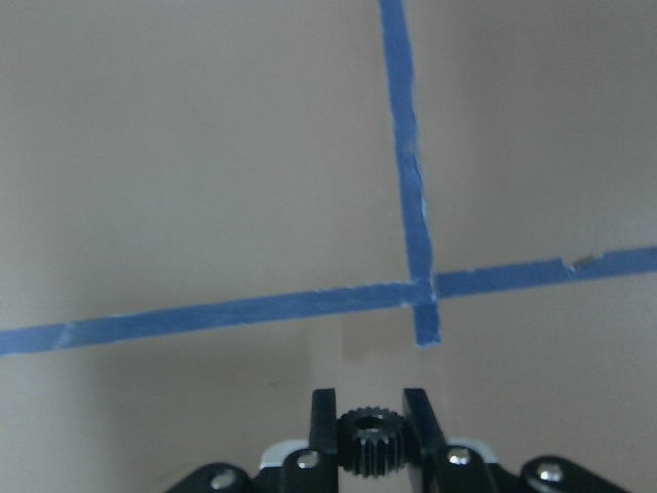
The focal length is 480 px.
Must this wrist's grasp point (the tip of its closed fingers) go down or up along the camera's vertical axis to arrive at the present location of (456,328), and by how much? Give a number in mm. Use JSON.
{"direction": "up", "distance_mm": 23}

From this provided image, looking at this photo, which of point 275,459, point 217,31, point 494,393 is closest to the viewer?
point 275,459

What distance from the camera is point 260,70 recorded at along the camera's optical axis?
0.639 feet

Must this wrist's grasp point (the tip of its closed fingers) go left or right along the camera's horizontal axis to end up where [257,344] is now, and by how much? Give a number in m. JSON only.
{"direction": "left", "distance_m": 0.045}

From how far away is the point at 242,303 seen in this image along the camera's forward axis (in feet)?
0.68

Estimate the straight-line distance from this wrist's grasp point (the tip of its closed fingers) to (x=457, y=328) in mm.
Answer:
68

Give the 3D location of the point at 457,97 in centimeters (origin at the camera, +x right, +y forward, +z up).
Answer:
(5.2, 19.7, 6.3)

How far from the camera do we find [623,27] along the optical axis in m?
0.20

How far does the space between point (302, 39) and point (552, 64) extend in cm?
10.4

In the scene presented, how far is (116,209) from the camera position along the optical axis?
20.1 centimetres

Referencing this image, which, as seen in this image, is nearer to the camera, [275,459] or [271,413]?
[275,459]

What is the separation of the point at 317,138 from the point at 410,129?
39 millimetres

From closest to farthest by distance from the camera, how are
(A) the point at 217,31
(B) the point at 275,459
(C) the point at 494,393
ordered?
1. (B) the point at 275,459
2. (A) the point at 217,31
3. (C) the point at 494,393

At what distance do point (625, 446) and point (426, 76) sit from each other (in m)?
0.19

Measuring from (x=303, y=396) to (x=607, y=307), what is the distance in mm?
140

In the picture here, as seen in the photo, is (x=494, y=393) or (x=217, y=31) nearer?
(x=217, y=31)

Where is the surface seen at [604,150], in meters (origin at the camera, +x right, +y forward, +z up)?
(0.116, 0.202, 0.042)

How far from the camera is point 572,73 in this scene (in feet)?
0.65

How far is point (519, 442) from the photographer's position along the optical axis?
8.54 inches

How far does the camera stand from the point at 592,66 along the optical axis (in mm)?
198

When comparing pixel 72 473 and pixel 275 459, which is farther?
pixel 72 473

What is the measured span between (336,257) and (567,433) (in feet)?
0.44

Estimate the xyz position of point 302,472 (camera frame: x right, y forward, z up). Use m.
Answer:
(-0.007, 0.109, -0.051)

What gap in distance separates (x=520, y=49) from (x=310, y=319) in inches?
5.63

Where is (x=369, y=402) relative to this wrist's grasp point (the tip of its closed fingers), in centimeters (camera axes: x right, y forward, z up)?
(0.4, 5.2, -1.1)

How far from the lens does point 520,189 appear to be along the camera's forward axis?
0.20 m

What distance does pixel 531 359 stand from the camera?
211 mm
